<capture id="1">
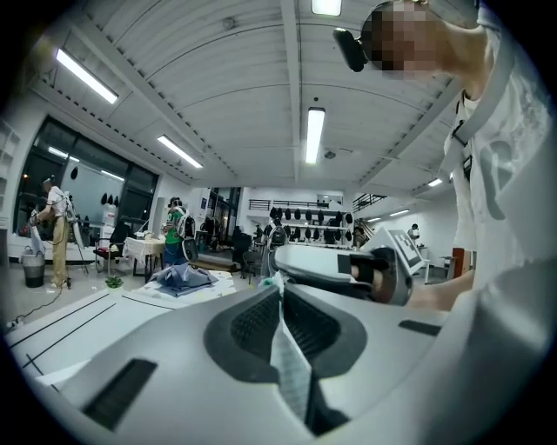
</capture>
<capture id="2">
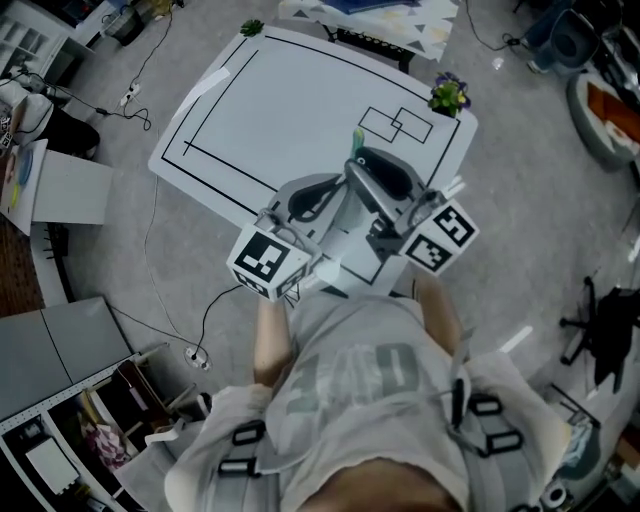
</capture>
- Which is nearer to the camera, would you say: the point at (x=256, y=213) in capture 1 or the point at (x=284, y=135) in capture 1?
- The point at (x=284, y=135) in capture 1.
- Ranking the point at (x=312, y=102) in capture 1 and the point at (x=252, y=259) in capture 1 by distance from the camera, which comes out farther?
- The point at (x=252, y=259) in capture 1.
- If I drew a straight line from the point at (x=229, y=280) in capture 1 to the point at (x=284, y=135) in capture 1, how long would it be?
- 7.7 feet.
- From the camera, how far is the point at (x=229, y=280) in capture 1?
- 3.6 feet.
